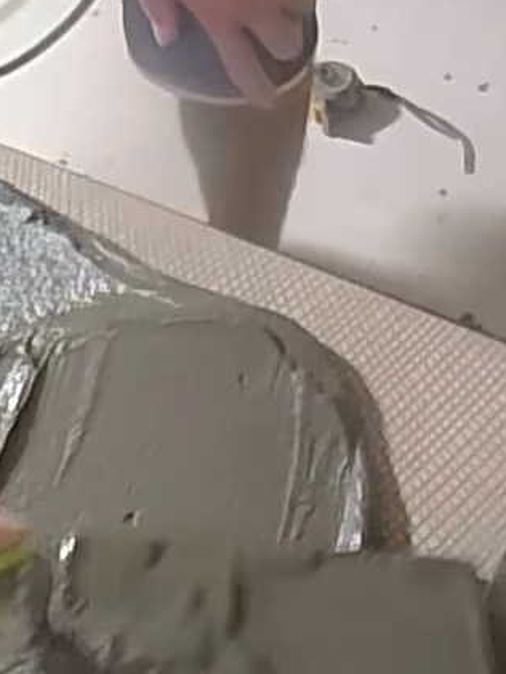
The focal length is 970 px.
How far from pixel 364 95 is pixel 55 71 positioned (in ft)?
1.537

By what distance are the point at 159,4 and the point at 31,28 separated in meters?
0.755

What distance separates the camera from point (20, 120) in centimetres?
129.8

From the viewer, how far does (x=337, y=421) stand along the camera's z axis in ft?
1.540

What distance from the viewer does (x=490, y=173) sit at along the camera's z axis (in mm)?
990

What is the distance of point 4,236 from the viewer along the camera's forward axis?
0.579 meters

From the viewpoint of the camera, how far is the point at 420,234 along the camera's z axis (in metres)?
0.951

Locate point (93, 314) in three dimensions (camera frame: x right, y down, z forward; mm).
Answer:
(-83, -13, 522)

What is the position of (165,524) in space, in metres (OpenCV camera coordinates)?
(-0.040, 0.087, 0.469)

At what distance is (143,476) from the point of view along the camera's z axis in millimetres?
481

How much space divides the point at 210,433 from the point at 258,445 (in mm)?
26

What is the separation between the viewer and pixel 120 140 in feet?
4.284

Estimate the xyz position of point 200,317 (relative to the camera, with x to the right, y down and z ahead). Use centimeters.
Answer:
(-2.6, -1.0, 51.0)

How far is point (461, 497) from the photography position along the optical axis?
0.453 metres

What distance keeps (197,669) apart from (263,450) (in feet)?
0.363

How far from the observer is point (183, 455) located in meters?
0.482

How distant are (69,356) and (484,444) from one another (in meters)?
0.215

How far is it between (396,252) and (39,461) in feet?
1.736
